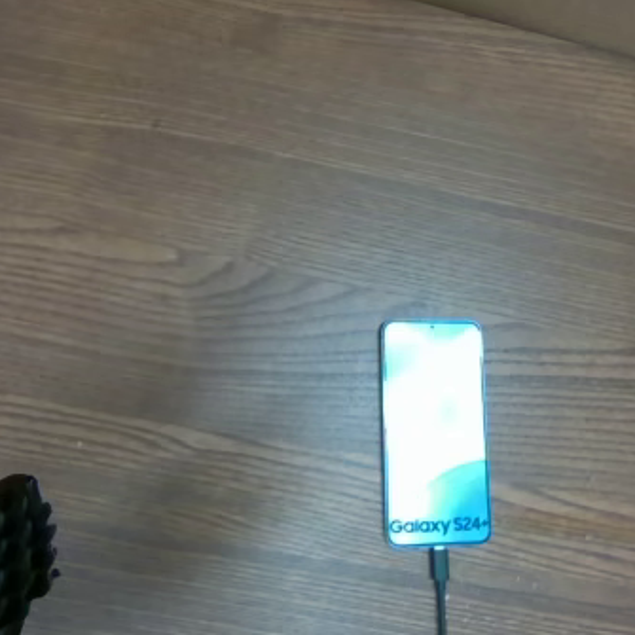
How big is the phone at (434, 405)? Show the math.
Real span ≈ 15.6 cm
Edge pixels: (431, 321), (439, 545)
Span in the image = √((439 − 431)² + (545 − 321)²) = 224 px
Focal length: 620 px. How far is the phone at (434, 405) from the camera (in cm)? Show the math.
Distance = focal length × real span / span in the image = 620 × 15.6 / 224 = 43.2 cm
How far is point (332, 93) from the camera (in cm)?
49.0
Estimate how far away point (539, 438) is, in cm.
45.9
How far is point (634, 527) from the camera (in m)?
0.46
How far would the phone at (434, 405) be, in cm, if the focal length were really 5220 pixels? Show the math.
Distance = focal length × real span / span in the image = 5220 × 15.6 / 224 = 363.5 cm
